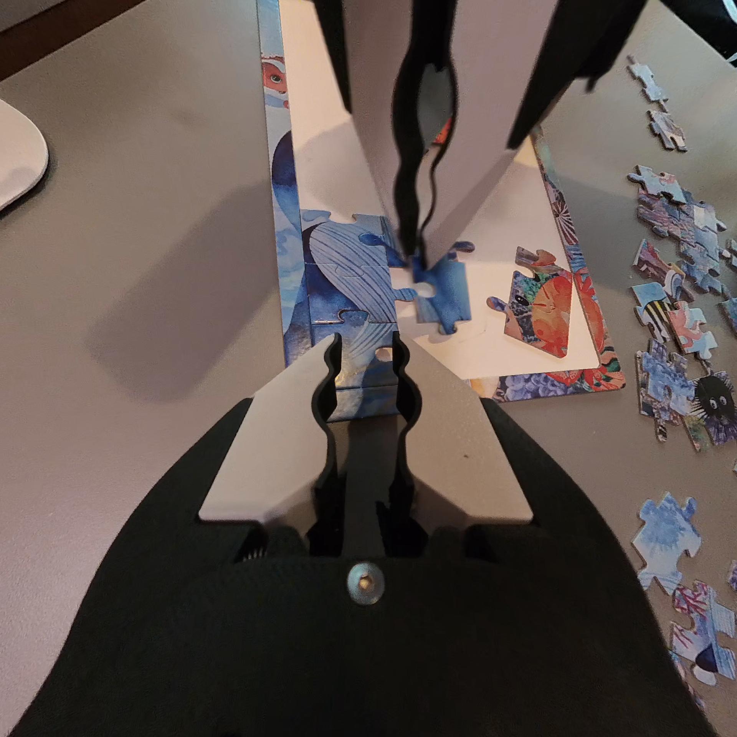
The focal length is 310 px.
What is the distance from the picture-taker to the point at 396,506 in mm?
145

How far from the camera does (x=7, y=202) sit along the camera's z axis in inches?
5.04

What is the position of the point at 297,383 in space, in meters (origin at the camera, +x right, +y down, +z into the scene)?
(-0.023, 0.005, 0.100)

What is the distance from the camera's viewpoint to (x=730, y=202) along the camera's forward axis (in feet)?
1.02

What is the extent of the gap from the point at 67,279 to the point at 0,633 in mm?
127

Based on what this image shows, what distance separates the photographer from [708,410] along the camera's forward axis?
0.22 meters

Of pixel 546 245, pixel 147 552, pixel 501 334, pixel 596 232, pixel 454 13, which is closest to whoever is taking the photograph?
pixel 147 552

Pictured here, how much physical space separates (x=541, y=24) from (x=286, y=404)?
11.6cm

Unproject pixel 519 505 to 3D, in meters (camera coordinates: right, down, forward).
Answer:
(0.032, 0.029, 0.065)

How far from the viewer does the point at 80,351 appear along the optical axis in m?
0.12

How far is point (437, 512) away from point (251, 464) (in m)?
0.04

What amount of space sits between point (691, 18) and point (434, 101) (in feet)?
5.93

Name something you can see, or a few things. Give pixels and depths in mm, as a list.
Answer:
- tray (458, 359): 176 mm

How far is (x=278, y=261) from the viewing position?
0.16 metres

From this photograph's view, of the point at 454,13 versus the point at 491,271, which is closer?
the point at 454,13

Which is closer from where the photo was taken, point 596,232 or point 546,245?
point 546,245

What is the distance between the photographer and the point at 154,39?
171 mm

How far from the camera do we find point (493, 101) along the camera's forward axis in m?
0.09
